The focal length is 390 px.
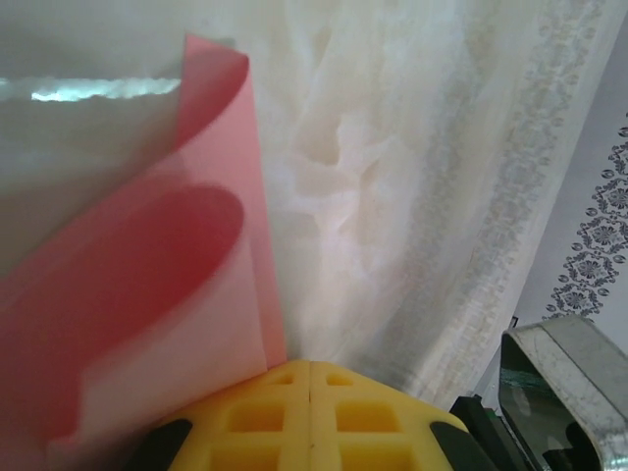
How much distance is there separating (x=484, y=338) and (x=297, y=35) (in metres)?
0.405

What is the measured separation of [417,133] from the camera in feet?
0.352

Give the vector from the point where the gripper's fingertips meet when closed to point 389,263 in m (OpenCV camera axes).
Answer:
(0.025, -0.026, 0.029)

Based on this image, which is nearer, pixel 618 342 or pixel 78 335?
pixel 78 335

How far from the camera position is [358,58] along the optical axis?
0.075 m

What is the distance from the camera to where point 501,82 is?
0.152m

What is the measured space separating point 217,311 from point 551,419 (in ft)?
0.292

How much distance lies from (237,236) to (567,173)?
668mm

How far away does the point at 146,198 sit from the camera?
0.163 ft

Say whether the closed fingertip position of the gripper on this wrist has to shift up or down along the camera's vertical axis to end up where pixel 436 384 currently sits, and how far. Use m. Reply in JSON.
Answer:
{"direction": "down", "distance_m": 0.067}

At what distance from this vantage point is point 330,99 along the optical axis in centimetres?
7.2

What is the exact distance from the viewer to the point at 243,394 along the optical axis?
0.237 ft

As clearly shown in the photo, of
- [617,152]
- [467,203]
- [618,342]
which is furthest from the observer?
[618,342]

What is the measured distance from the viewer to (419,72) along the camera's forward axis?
0.315 ft

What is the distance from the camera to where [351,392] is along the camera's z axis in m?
0.073

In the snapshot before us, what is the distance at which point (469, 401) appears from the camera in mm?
148

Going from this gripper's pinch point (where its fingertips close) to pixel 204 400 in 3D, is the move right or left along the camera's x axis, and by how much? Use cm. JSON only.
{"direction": "left", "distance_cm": 2.0}

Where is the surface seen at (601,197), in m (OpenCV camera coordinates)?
(0.439, -0.061, 0.570)

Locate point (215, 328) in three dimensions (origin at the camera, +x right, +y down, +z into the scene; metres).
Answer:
(-0.016, 0.016, 0.068)

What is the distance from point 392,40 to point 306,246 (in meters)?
0.048

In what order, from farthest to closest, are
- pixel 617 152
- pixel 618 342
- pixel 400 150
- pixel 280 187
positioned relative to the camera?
1. pixel 618 342
2. pixel 617 152
3. pixel 400 150
4. pixel 280 187

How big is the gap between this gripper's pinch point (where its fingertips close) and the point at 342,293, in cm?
2.4

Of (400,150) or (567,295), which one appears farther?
(567,295)

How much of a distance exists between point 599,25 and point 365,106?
1.106ft

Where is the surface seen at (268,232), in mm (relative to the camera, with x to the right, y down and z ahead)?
(-7, -1, 71)

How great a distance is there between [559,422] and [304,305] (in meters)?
0.068
